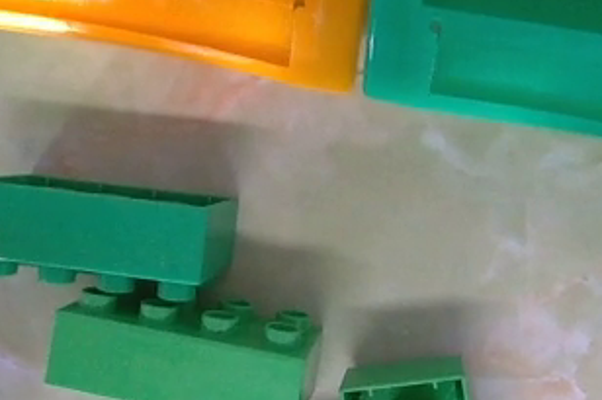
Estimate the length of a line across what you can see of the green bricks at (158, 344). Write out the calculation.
Real span ~ 6.6 cm
Edges: (53, 322), (313, 378)
Span in pixels = sqrt((313 - 53)**2 + (378 - 322)**2) = 266 px
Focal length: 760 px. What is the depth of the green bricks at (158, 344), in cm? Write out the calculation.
Distance = focal length * real span / span in pixels = 760 * 6.6 / 266 = 18.9 cm
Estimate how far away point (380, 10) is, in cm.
15.9
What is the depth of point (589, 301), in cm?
20.6
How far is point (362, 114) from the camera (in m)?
0.213
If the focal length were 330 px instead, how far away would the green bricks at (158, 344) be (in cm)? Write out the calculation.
Distance = focal length * real span / span in pixels = 330 * 6.6 / 266 = 8.2 cm
